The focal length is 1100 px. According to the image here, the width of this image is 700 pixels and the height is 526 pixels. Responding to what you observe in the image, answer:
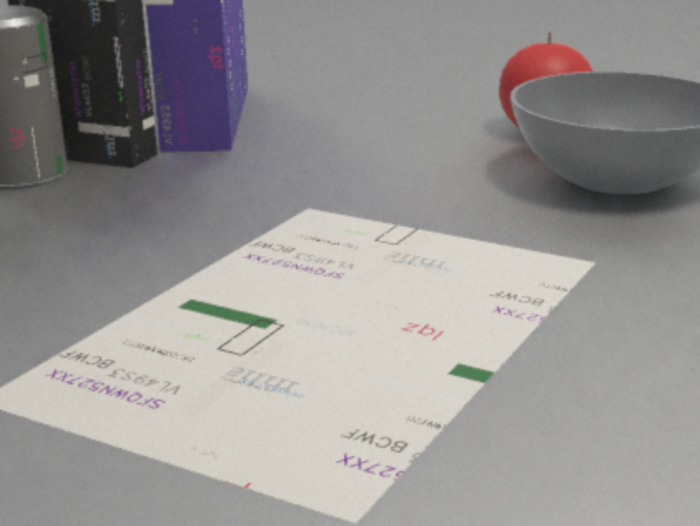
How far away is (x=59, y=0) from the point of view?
2.734 feet

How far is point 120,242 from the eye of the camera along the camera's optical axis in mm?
727

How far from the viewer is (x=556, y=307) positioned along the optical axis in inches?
24.45

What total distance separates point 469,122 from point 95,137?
12.53 inches

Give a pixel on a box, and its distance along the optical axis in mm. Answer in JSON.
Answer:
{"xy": [88, 30], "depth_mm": 833}

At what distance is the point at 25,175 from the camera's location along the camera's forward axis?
0.820 metres

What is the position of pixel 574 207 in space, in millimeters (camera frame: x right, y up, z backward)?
(158, 39, -768)

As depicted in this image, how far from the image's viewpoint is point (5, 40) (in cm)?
78.2

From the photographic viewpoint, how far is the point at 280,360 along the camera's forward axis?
1.875ft

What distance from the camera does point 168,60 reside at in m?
0.873

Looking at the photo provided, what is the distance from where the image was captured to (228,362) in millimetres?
572

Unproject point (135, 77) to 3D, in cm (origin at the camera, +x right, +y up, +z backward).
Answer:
(-16.2, 14.1, -85.2)

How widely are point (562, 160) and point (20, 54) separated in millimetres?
386
